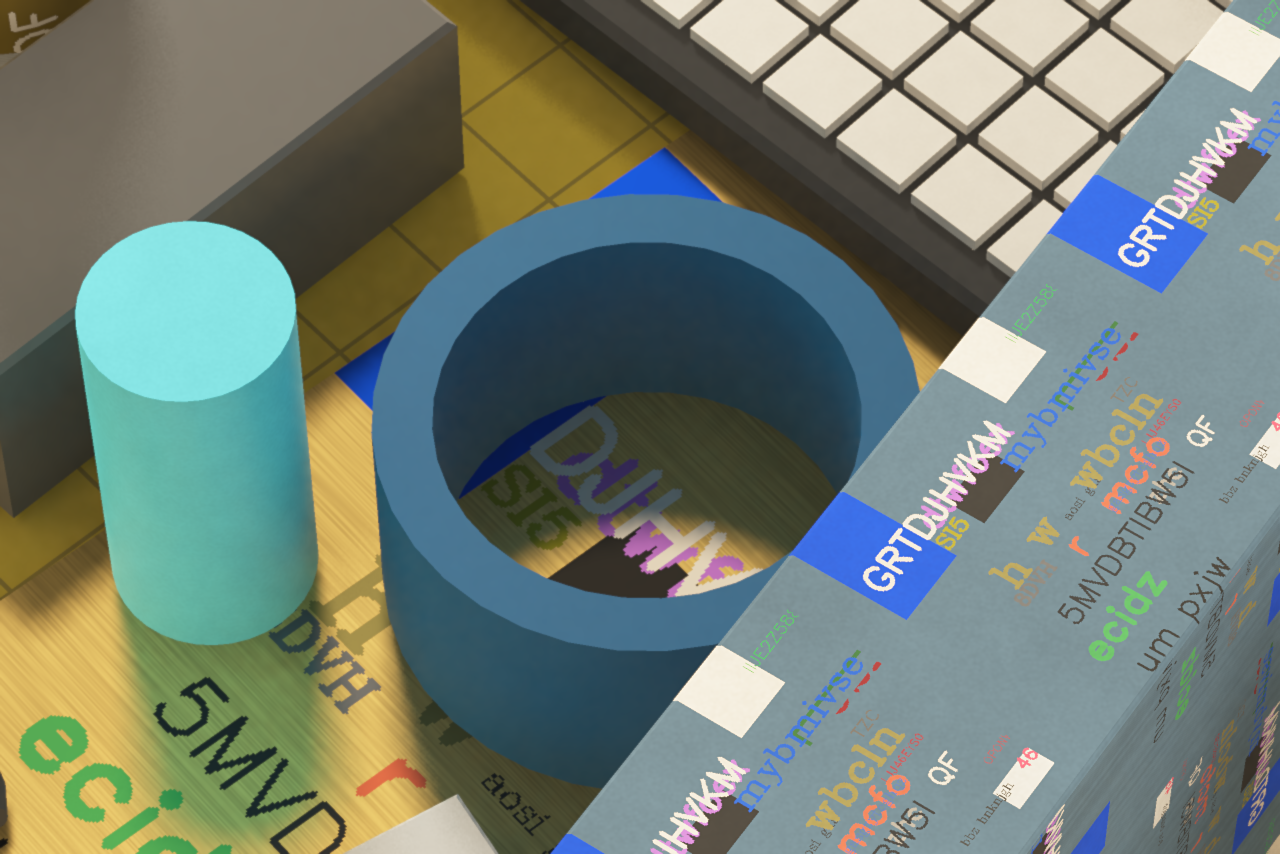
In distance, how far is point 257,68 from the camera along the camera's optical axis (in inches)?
42.98

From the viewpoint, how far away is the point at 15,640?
42.30 inches

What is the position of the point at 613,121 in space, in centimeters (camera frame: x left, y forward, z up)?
(0.5, 114.3, 5.9)

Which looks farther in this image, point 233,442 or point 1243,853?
point 233,442

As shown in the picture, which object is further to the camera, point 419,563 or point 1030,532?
point 419,563

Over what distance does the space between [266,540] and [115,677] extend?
42 millimetres

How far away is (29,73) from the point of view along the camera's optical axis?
1.091m

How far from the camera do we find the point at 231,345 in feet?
3.328

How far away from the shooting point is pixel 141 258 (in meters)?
1.025

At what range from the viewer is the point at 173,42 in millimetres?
1095

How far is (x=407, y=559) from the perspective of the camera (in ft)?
3.402

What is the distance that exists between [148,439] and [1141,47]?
0.736 feet

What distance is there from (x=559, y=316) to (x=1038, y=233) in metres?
0.094

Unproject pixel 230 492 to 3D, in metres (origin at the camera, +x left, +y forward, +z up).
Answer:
(0.072, 1.034, -0.011)

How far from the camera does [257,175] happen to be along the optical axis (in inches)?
42.48

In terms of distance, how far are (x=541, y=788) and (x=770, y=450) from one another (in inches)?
3.30

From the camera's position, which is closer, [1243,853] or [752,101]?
[1243,853]
